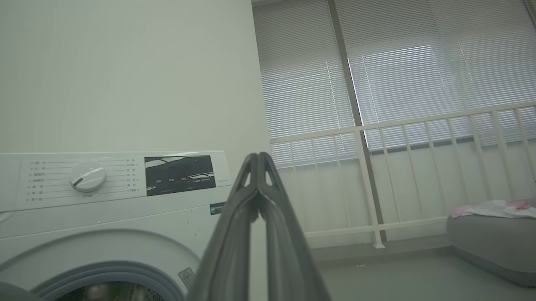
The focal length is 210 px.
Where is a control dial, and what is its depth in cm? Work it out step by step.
Position in the image: (88, 172)
Opposite edges: (76, 166), (99, 188)
Size in the image = sqrt((99 - 76)^2 + (188 - 166)^2) = 32 px
True size: about 5.6 cm
Depth = focal length * true size / size in the image = 210 * 5.6 / 32 = 36.8 cm
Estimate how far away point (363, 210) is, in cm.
151.0
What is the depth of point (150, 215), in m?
0.42
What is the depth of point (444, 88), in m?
1.42
